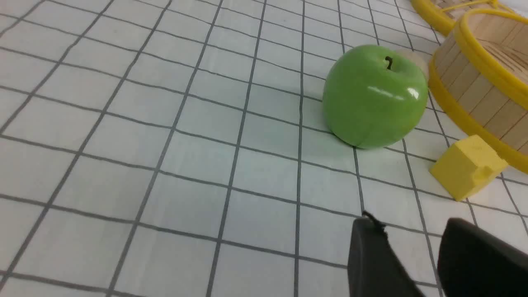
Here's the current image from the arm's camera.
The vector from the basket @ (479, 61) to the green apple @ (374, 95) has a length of 0.143 m.
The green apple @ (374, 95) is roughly 0.077 m across.
